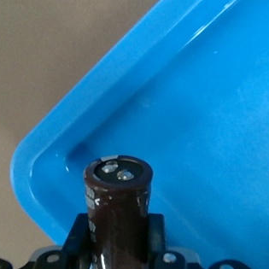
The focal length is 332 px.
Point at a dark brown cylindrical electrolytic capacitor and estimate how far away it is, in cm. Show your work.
Location: (118, 228)
Edges: (89, 228), (149, 228)
Size in pixels = 149 − 89 = 60 px
Physical size ≈ 2.6 cm
Distance from the camera = focal length × physical size / size in pixels = 332 × 2.6 / 60 = 14.4 cm
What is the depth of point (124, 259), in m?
0.141
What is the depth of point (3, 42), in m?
0.207
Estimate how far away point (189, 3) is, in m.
0.145
